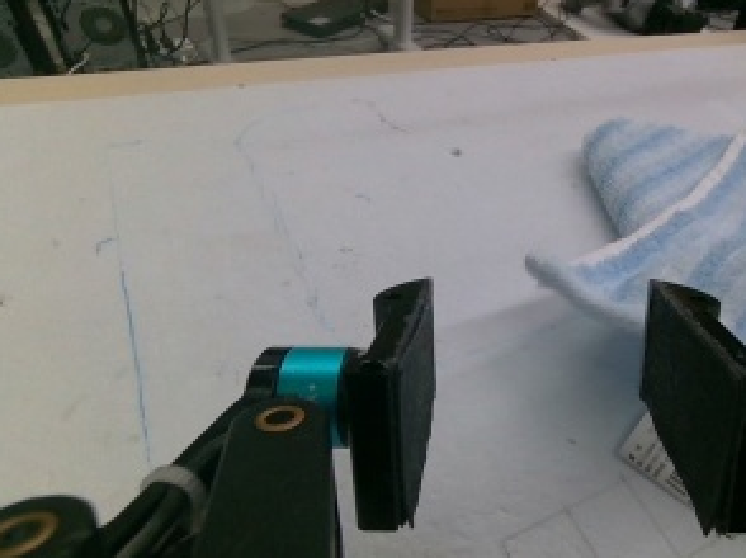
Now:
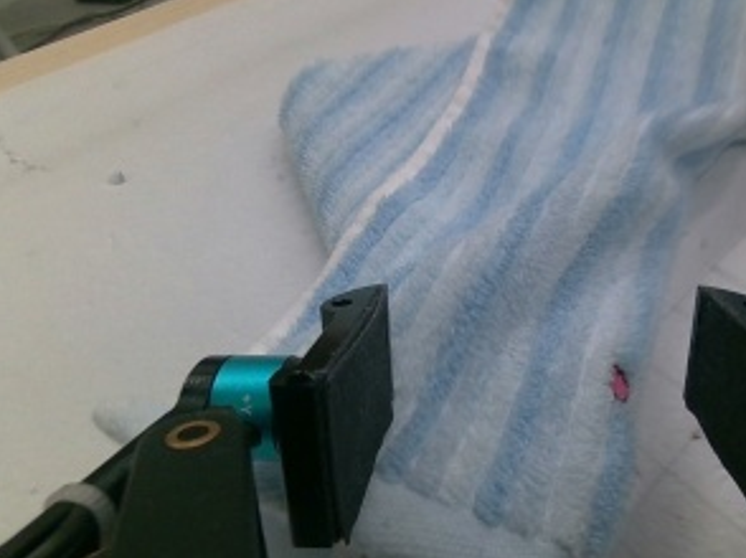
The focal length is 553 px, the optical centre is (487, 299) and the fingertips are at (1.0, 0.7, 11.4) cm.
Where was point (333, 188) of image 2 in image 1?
[636, 197]
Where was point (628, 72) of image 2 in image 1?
out of view
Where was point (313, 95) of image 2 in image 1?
[617, 137]
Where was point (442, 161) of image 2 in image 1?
[709, 206]
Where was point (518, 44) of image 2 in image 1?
out of view
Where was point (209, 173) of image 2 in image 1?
[521, 168]
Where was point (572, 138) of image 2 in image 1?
out of view
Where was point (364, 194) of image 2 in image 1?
[659, 206]
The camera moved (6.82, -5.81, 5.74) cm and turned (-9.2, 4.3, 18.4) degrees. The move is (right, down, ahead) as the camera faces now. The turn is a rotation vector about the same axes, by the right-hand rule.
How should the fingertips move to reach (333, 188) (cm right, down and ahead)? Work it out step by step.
Same point in image 1: (636, 197)
Lens distortion: small
With the camera's turn undone = (636, 197) rotated by (9.2, -4.3, -18.4) degrees = (544, 68)
Disparity in x = 544 − 333 = 211 px
Pixels from centre = 544 − 487 = 57 px
Depth = (focal length × move right − pixels from centre × move ahead) ÷ disparity = (553 × 6.82 − 57 × 5.74) ÷ 211 = (3771.46 − 327.18) ÷ 211 = 3444.28 ÷ 211 = 16.3 cm
Right of the camera = (x − centre x) × depth ÷ focal length = (333 − 487) × 16.3 ÷ 553 = -4.5 cm
Down from the camera = (y − centre y) × depth ÷ focal length = (188 − 299) × 16.3 ÷ 553 = -3.3 cm
From the fingertips = (right, down, depth) − fingertips = (-4.5, -3.3, 16.3) − (1.0, 0.7, 11.4) = (-5.5, -4.0, 4.9) cm
Between the fingers? no
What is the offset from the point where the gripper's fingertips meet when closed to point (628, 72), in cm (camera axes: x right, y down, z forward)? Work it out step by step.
Same point in image 1: out of view, so can't triangulate
Estimated depth ≈ 19.0 cm
Right of the camera = (x − centre x) × depth ÷ focal length = (628 − 487) × 19.0 ÷ 553 = 4.8 cm
Down from the camera = (y − centre y) × depth ÷ focal length = (72 − 299) × 19.0 ÷ 553 = -7.8 cm
From the fingertips = (right, down, depth) − fingertips = (4.8, -7.8, 19.0) − (1.0, 0.7, 11.4) = (3.8, -8.5, 7.6) cm
Between the fingers? no
